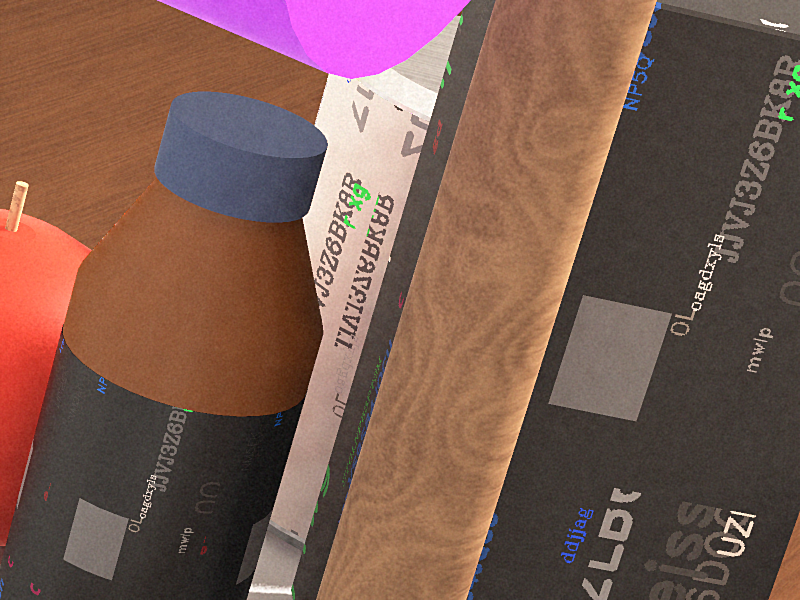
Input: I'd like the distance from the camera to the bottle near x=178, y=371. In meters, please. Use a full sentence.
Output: The estimated depth of the bottle near x=178, y=371 from the camera is 0.620 m.
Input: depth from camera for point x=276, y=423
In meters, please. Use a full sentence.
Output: The distance from the camera to point x=276, y=423 is 0.634 m.
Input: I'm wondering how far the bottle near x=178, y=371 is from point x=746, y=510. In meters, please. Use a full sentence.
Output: distance from point x=746, y=510 to the bottle near x=178, y=371 is roughly 0.108 m
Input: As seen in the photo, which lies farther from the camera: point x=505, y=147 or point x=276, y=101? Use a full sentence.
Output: When point x=505, y=147 and point x=276, y=101 are compared by camera distance, the farther is point x=276, y=101.
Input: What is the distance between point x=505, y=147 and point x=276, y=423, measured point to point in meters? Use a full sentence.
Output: The real-world distance between point x=505, y=147 and point x=276, y=423 is approximately 0.112 m.
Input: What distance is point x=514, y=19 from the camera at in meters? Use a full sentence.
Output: Along the camera's viewing axis, point x=514, y=19 is 0.536 m out.
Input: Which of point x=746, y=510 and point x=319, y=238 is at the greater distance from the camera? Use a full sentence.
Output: Checking point x=746, y=510 against point x=319, y=238, the farther from the camera turns out to be point x=319, y=238.
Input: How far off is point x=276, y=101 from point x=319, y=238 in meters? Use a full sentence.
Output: Between point x=319, y=238 and point x=276, y=101, the distance is 2.862 m.
